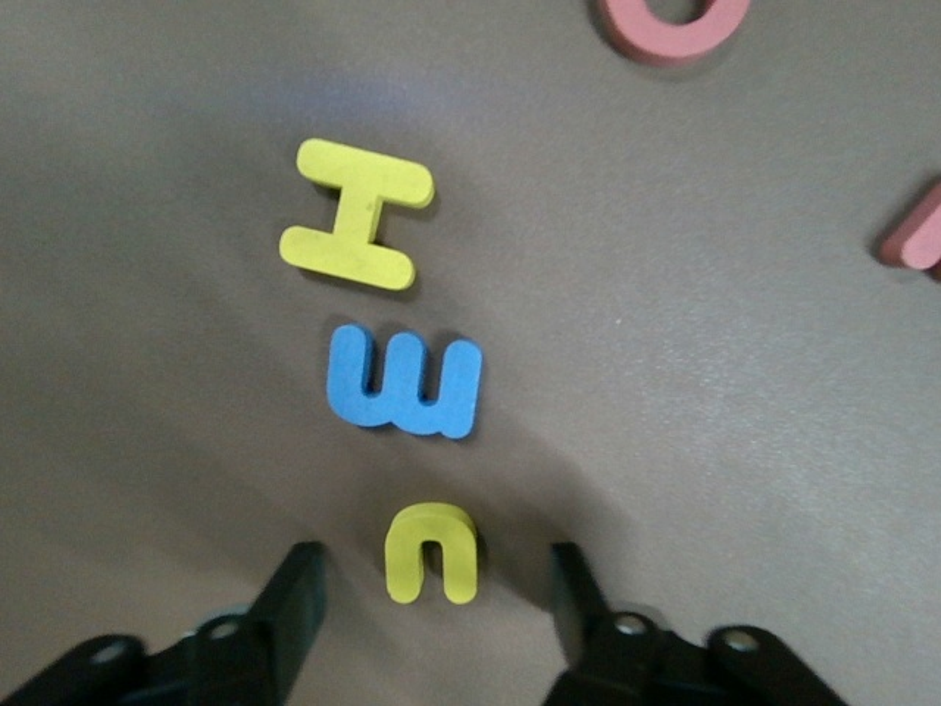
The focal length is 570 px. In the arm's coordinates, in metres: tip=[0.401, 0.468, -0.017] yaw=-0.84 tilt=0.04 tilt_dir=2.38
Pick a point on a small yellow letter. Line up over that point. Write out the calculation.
Small yellow letter: pixel (431, 522)
Spot straight below the gripper: (436, 562)
Gap right in the picture ≈ 0.001 m
Gap up in the picture ≈ 0.021 m
Picture right, in the arm's axes = (cos(yaw), sin(yaw)) = (cos(-0.84), sin(-0.84)) = (0.667, -0.745)
Picture up, in the arm's axes = (-sin(yaw), cos(yaw)) = (0.745, 0.667)
Move = gap right × picture right + gap up × picture up = 0.001 × (0.667, -0.745) + 0.021 × (0.745, 0.667) = (0.016, 0.013) m
New position = tip + move = (0.401, 0.468) + (0.016, 0.013) = (0.417, 0.481) m
Distance to move = √(0.016² + 0.013²) = 0.021 m
Lined up before moving (within 0.02 m)? 0.021 ≥ 0.02, so no
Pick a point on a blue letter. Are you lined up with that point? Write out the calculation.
Blue letter: pixel (405, 383)
Spot straight below the gripper: (436, 562)
Gap right in the picture ≈ -0.005 m
Gap up in the picture ≈ 0.056 m
Picture right, in the arm's axes = (cos(yaw), sin(yaw)) = (cos(-0.84), sin(-0.84)) = (0.667, -0.745)
Picture up, in the arm's axes = (-sin(yaw), cos(yaw)) = (0.745, 0.667)
Move = gap right × picture right + gap up × picture up = -0.005 × (0.667, -0.745) + 0.056 × (0.745, 0.667) = (0.038, 0.041) m
New position = tip + move = (0.401, 0.468) + (0.038, 0.041) = (0.439, 0.509) m
Distance to move = √(0.038² + 0.041²) = 0.056 m
Lined up (within 0.02 m)? 0.056 ≥ 0.02, so no
